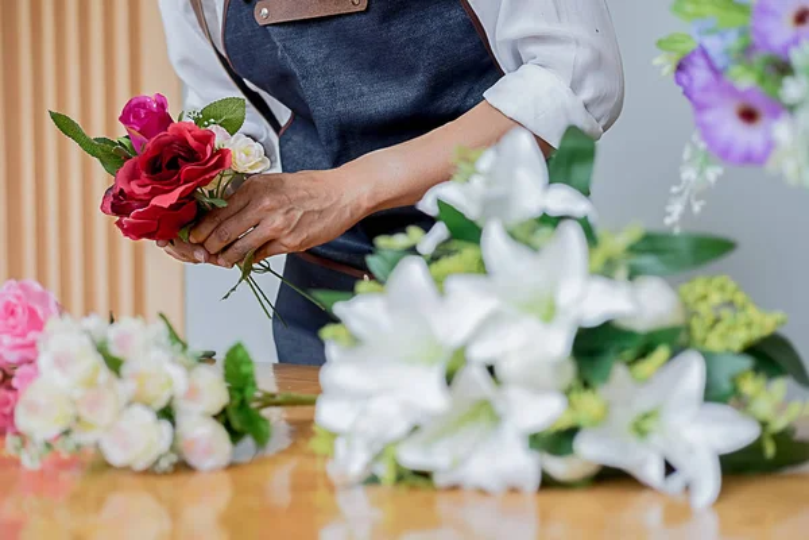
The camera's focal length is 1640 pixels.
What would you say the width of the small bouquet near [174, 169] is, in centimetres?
The estimated width of the small bouquet near [174, 169] is 14.7 cm.
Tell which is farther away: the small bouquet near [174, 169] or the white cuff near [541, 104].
Given the small bouquet near [174, 169] and the white cuff near [541, 104], the farther one from the lens is the white cuff.
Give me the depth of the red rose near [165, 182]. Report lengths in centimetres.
Seen from the camera, the red rose near [165, 182] lies at a depth of 143.7 cm.
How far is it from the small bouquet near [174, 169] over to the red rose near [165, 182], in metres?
The distance separating the small bouquet near [174, 169] and the red rose near [165, 182] is roughly 0.014 m.
